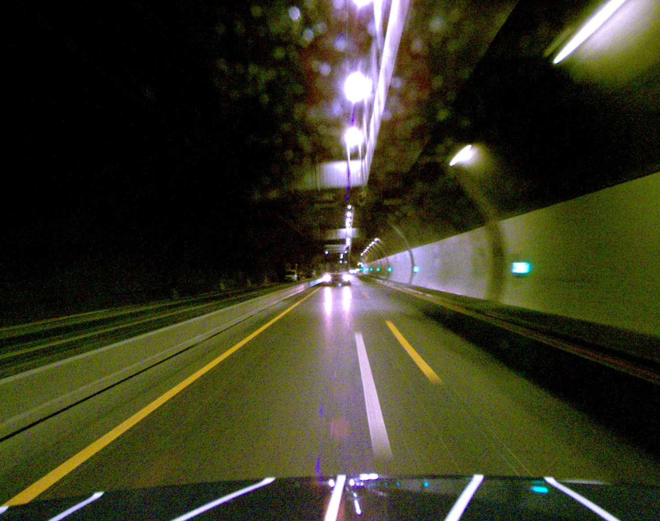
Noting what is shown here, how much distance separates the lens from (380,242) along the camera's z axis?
54.2m

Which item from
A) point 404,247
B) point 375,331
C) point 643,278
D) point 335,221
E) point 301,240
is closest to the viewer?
point 643,278

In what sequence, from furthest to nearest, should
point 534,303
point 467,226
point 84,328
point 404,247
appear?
point 404,247, point 467,226, point 84,328, point 534,303

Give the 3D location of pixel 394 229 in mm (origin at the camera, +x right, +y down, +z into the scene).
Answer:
(5944, -2768, 36835)

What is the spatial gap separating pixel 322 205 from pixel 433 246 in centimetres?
810

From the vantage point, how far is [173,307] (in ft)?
67.1

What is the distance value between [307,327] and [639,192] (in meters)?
8.50

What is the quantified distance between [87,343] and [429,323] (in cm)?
903

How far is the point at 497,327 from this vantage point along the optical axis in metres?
10.3

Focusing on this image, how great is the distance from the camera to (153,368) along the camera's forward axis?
6.83m

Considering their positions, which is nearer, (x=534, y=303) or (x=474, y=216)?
(x=534, y=303)

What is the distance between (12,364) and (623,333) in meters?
12.3

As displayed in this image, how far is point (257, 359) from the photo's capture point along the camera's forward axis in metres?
7.71

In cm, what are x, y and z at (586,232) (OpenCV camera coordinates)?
(622, -66, 961)

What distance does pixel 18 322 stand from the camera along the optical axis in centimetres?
1358

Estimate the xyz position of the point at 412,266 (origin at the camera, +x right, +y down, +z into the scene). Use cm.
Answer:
(751, 60, 3611)

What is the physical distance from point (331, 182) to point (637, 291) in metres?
13.1

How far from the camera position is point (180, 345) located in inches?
317

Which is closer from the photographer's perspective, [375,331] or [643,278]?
[643,278]

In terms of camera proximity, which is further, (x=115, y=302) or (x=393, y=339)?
(x=115, y=302)

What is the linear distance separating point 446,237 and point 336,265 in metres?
18.1

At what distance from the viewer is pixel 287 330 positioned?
11.2m

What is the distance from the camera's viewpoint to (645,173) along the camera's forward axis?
7.34 meters
